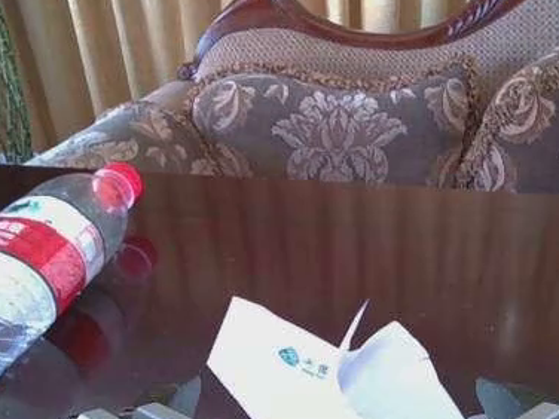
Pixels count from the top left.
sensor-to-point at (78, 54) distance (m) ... 2.51
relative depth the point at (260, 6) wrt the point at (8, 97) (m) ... -0.29
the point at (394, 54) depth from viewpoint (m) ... 1.51
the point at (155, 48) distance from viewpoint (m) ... 2.41
